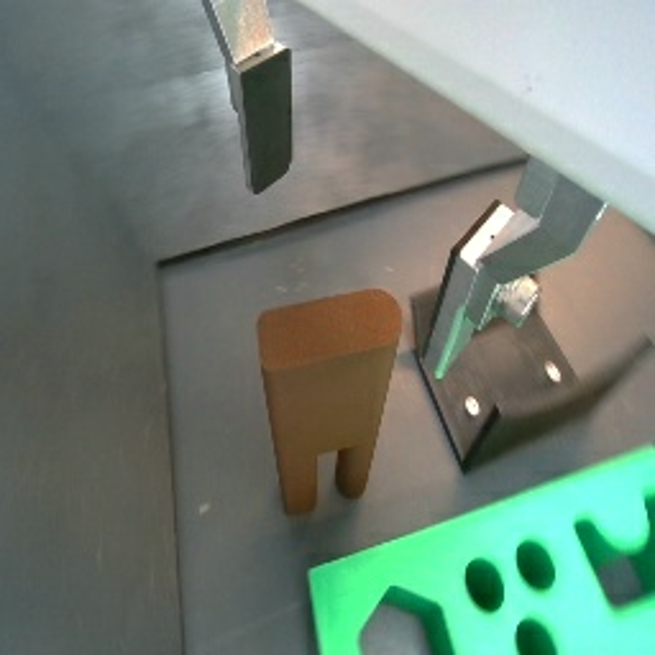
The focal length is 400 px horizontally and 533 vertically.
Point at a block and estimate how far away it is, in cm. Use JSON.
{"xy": [326, 362], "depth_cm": 16.7}
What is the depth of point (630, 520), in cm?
23.6
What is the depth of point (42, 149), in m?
0.330
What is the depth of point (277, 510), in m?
0.287
